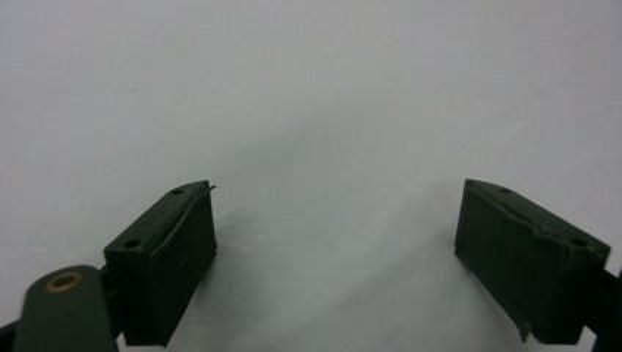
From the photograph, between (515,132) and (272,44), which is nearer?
(515,132)

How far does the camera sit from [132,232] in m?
0.063

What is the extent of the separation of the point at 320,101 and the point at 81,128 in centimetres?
9.5

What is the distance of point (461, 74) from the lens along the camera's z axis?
0.474ft

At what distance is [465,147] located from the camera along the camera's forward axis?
0.407 feet

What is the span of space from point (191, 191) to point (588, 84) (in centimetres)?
17.5

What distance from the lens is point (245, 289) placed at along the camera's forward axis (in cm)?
9.5

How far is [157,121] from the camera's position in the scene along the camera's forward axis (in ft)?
0.414

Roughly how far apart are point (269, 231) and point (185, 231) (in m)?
0.035

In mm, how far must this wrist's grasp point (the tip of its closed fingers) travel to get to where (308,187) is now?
11

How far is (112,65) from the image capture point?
14.2cm

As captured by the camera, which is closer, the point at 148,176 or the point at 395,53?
the point at 148,176

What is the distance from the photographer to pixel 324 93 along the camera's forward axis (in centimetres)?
13.6

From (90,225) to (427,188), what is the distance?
0.379 ft

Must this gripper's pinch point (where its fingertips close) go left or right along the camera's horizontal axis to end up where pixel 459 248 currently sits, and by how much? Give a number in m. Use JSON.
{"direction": "right", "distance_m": 0.038}

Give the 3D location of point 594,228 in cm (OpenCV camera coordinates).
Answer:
(9.7, 1.8, 10.8)

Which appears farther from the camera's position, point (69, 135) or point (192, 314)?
point (69, 135)

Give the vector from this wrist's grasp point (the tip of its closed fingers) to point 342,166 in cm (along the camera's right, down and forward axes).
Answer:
(0.2, -1.1, 0.4)

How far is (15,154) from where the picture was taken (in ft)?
0.384

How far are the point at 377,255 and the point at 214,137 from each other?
74 mm

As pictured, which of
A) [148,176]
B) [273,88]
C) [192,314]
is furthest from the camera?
[273,88]

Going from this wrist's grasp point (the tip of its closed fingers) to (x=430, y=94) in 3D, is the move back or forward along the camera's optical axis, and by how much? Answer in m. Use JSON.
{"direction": "forward", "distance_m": 0.024}

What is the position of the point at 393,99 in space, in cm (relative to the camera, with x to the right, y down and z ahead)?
(3.5, -3.3, 13.6)

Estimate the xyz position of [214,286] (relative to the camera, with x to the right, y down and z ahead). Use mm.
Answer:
(-29, 33, 95)

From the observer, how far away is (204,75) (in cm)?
14.0

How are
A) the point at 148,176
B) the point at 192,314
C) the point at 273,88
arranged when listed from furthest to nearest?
the point at 273,88, the point at 148,176, the point at 192,314
